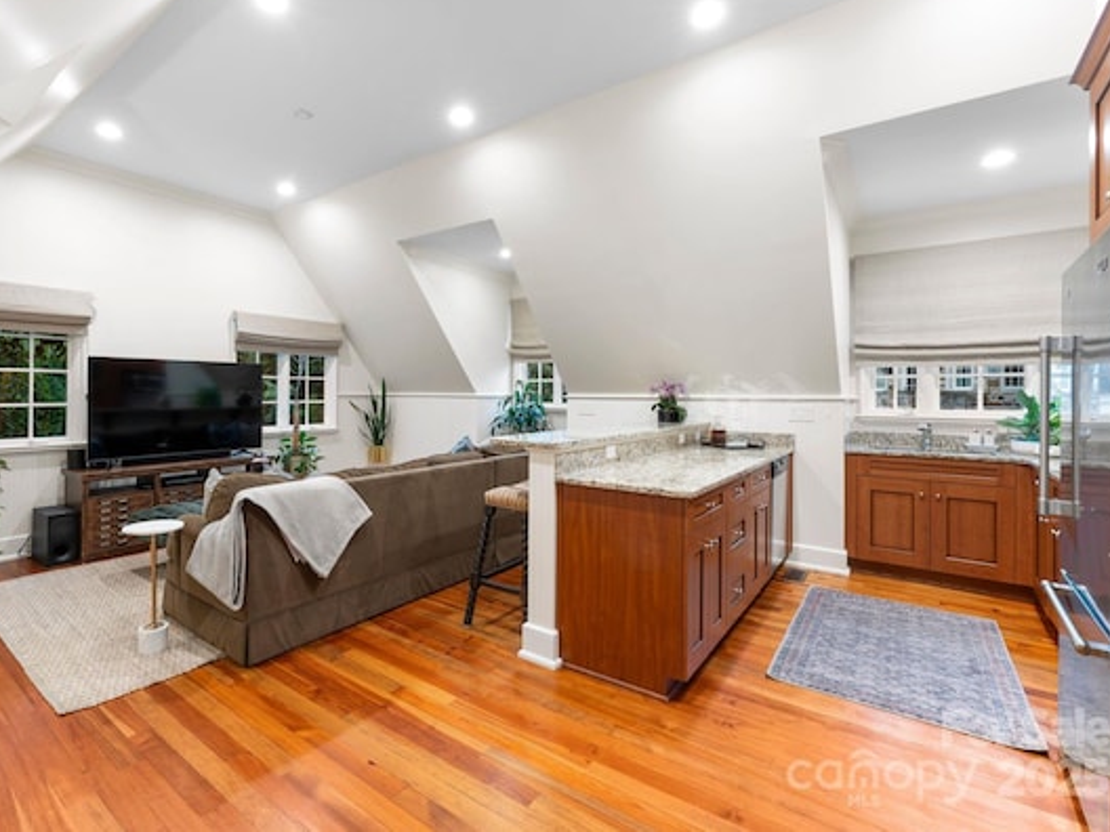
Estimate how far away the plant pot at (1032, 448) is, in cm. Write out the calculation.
Edges: (1009, 447), (1062, 453)
True size: about 34.4 cm
Size in the image = sqrt((1062 - 1009)^2 + (453 - 447)^2) = 53 px
Focal length: about 560 px
Distance from the camera = focal length * true size / size in the image = 560 * 34.4 / 53 = 363.5 cm
